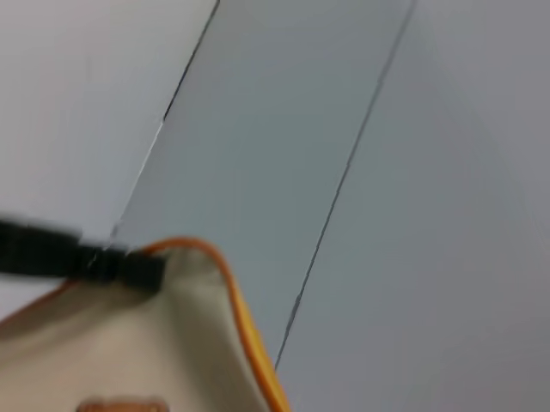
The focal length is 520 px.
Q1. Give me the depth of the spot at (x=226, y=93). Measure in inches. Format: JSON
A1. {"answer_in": 33.3}

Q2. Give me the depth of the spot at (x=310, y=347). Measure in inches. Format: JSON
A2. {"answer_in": 25.9}

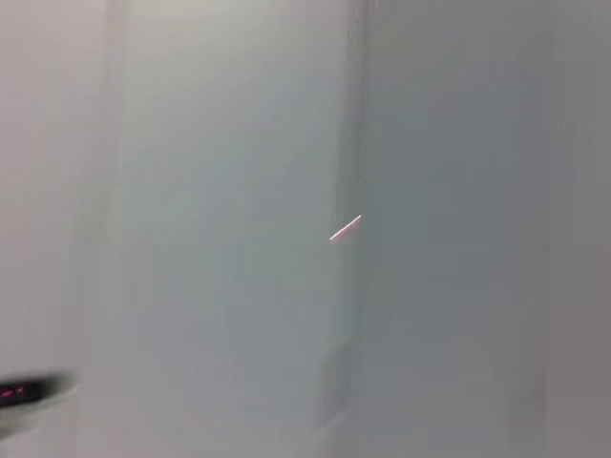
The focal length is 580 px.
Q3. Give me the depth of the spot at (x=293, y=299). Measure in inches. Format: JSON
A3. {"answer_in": 27.1}

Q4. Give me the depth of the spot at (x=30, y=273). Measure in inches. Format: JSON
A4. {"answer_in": 26.2}

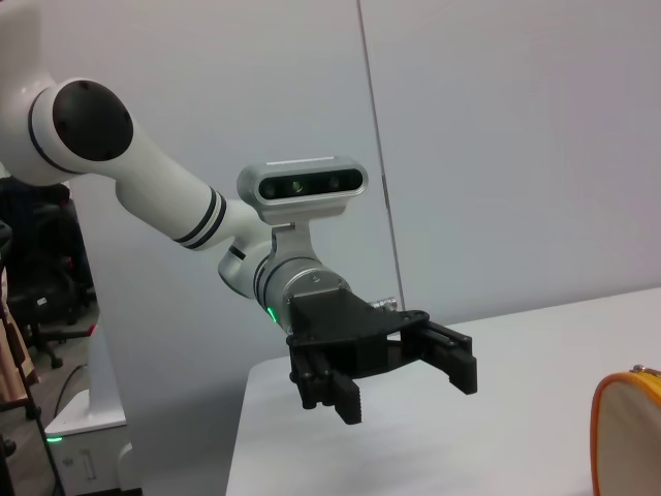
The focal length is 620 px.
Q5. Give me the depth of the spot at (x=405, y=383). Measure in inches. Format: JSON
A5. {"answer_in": 28.7}

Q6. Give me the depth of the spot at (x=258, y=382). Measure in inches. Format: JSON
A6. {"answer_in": 31.8}

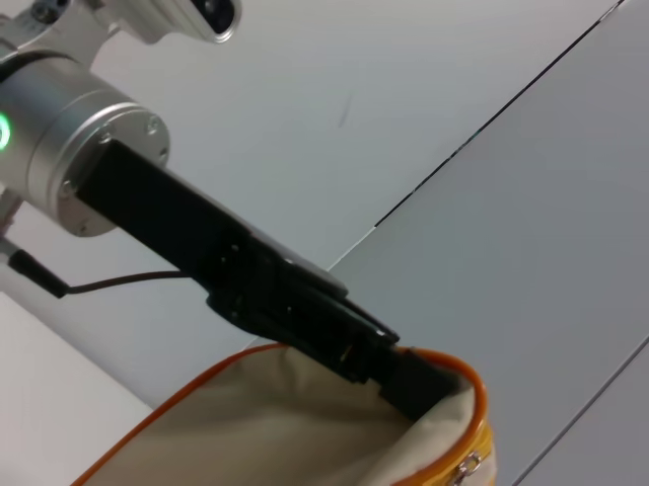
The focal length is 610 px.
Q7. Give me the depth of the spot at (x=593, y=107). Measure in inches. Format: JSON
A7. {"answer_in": 30.8}

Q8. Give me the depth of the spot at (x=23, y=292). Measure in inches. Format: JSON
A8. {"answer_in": 27.6}

